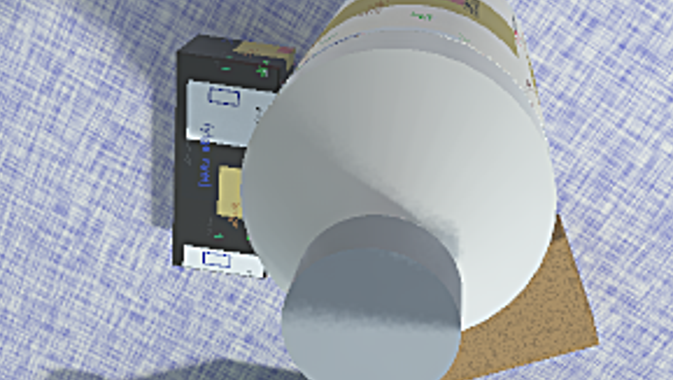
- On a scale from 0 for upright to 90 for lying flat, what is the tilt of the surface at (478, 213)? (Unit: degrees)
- Roughly 33 degrees.
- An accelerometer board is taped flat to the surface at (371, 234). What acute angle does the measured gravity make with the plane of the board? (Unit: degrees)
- Roughly 0 degrees.
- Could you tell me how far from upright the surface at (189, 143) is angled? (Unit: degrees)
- Roughly 90 degrees.
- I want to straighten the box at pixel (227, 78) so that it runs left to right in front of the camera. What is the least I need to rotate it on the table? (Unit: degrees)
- Roughly 84 degrees.
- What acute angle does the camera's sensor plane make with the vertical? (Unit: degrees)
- Roughly 66 degrees.
